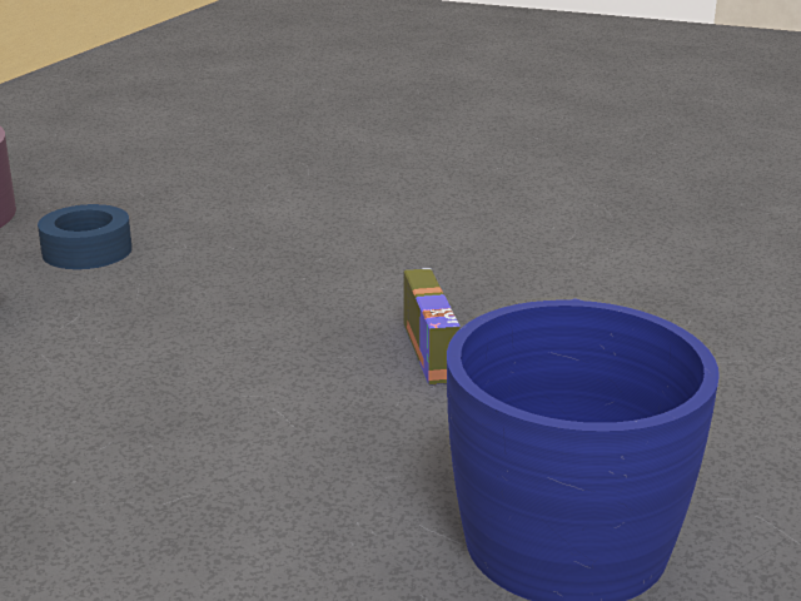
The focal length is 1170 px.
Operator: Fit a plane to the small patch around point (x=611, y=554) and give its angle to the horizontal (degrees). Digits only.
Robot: 82
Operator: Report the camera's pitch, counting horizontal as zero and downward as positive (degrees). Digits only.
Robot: 26
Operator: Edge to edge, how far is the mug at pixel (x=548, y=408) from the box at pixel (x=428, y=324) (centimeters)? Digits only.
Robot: 5.4
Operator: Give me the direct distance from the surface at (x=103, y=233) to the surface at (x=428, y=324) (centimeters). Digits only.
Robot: 21.8
